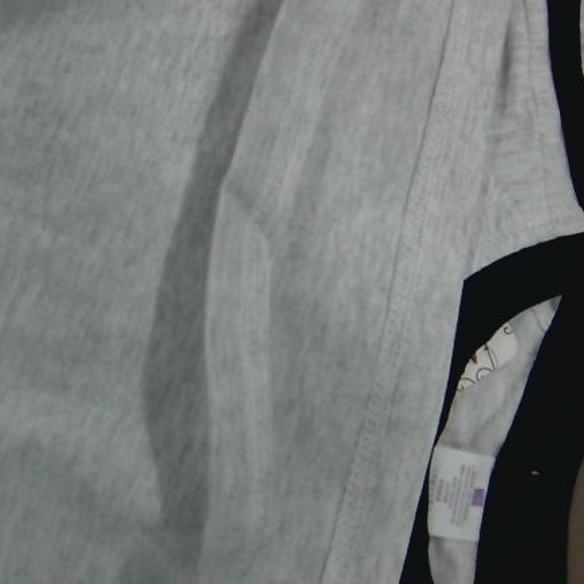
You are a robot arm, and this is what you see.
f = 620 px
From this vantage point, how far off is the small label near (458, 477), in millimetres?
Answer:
186 mm
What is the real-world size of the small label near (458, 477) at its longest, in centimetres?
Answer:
2.6 cm
